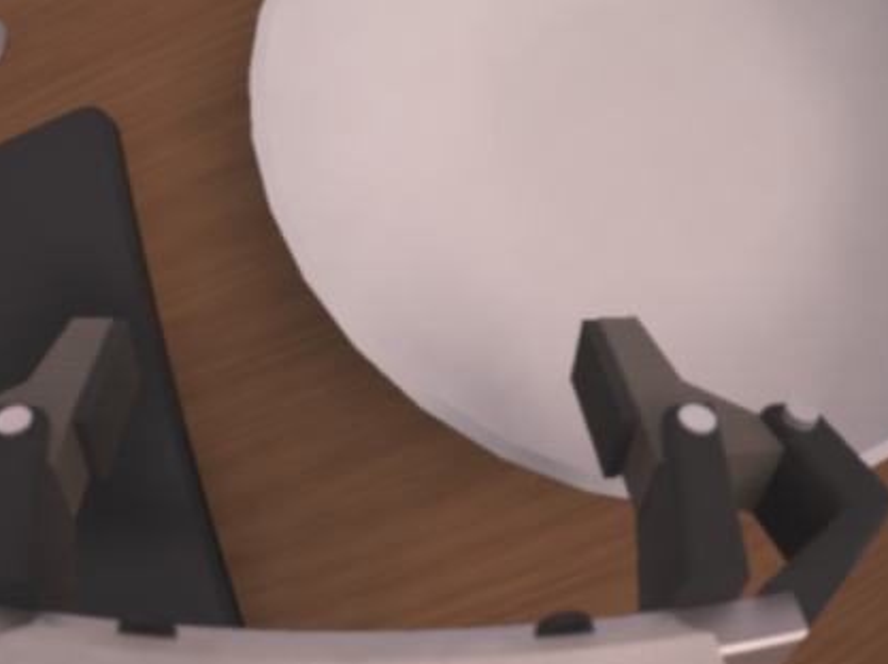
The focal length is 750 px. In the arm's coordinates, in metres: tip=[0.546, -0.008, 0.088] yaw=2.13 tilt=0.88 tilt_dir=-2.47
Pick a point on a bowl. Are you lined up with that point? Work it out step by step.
Bowl: at (637, 124)
Where the gripper would land if it went straight down: (395, 411)
Error right in the image: about 0.064 m
Error up in the image: about 0.068 m
Image right, in the arm's axes = (cos(yaw), sin(yaw)) = (cos(2.13), sin(2.13)) = (-0.531, 0.848)
Image up, in the arm's axes = (-sin(yaw), cos(yaw)) = (-0.848, -0.531)
Move = error right * image right + error up * image up = 0.064 * (-0.531, 0.848) + 0.068 * (-0.848, -0.531) = (-0.092, 0.018) m
Goal = tip + move = (0.546, -0.008) + (-0.092, 0.018) = (0.454, 0.010) m
Length of the move = sqrt((-0.092)^2 + 0.018^2) = 0.094 m
Lined up (within 0.02 m)? 0.094 >= 0.02, so no
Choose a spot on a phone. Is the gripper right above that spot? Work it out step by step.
Phone: at (5, 307)
Where the gripper would land if it went straight down: (395, 411)
Error right in the image: about -0.100 m
Error up in the image: about 0.026 m
Image right, in the arm's axes = (cos(yaw), sin(yaw)) = (cos(2.13), sin(2.13)) = (-0.531, 0.848)
Image up, in the arm's axes = (-sin(yaw), cos(yaw)) = (-0.848, -0.531)
Move = error right * image right + error up * image up = -0.100 * (-0.531, 0.848) + 0.026 * (-0.848, -0.531) = (0.031, -0.099) m
Goal = tip + move = (0.546, -0.008) + (0.031, -0.099) = (0.577, -0.107) m
Length of the move = sqrt(0.031^2 + (-0.099)^2) = 0.104 m
Lined up (within 0.02 m)? 0.104 >= 0.02, so no
